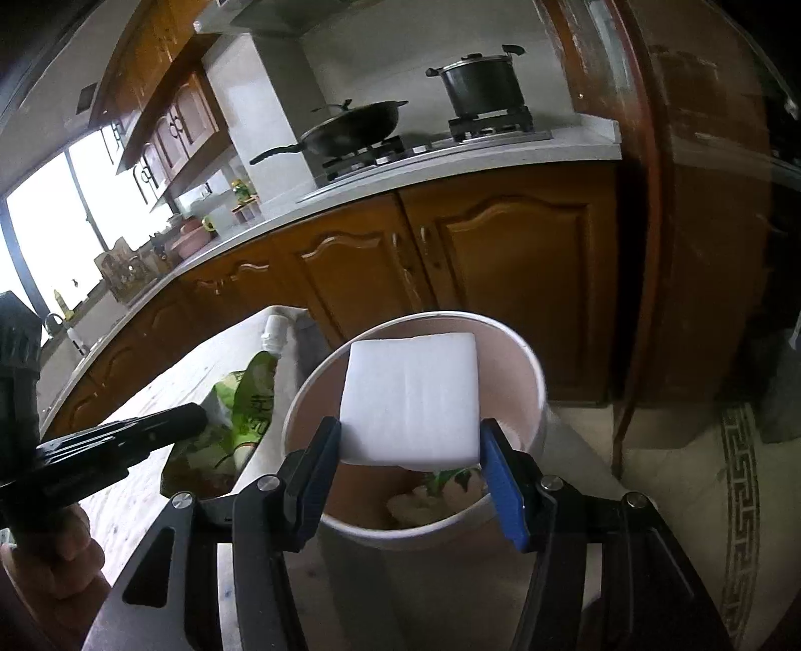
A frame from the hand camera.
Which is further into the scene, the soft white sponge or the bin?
the bin
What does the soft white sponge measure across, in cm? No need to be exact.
about 6 cm
